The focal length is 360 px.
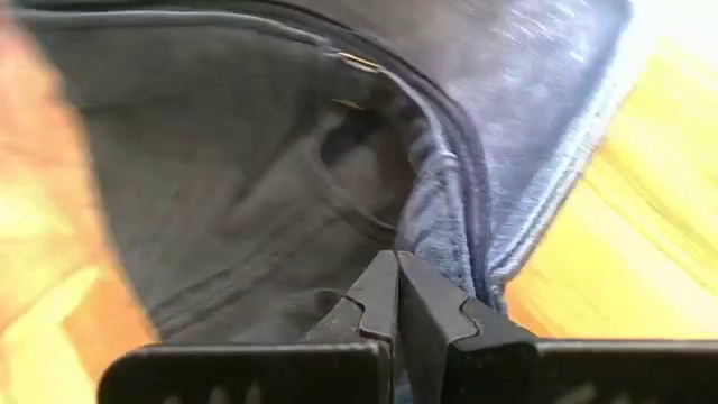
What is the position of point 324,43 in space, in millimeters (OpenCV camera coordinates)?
(-19, -74, 168)

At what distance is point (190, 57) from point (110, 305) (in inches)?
5.32

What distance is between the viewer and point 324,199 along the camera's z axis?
0.538 feet

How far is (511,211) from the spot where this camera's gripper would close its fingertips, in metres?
0.06

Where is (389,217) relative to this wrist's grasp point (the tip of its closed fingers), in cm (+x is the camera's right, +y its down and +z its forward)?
(0.0, -1.2, 4.5)

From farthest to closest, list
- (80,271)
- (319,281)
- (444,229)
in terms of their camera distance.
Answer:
(80,271), (319,281), (444,229)

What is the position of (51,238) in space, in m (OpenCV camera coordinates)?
(-0.175, 0.020, 0.199)

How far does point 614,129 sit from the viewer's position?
0.464 feet

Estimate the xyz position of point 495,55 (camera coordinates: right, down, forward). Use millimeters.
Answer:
(54, -62, 151)

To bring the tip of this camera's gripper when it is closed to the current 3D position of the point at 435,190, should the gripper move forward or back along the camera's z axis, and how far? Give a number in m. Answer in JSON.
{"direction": "forward", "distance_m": 0.033}

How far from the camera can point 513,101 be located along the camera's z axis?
14.7 cm

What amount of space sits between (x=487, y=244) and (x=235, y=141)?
129mm

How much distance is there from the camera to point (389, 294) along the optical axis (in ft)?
0.25

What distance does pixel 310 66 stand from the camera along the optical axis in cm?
16.8

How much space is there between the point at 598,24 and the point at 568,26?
0.45 inches

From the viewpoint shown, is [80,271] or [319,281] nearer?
[319,281]

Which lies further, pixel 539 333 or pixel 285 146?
pixel 285 146

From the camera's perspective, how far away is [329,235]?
163 millimetres

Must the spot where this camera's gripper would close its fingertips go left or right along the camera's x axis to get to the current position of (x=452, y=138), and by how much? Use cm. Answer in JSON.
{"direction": "right", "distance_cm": 2.5}

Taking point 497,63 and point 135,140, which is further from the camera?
point 135,140

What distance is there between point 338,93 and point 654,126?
0.13 m

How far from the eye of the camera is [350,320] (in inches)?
2.53

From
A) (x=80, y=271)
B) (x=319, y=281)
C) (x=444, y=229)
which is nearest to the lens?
(x=444, y=229)

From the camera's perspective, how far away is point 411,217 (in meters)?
0.14

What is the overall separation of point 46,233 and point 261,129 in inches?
5.51

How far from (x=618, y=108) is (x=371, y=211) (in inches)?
4.19

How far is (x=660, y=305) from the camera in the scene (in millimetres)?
130
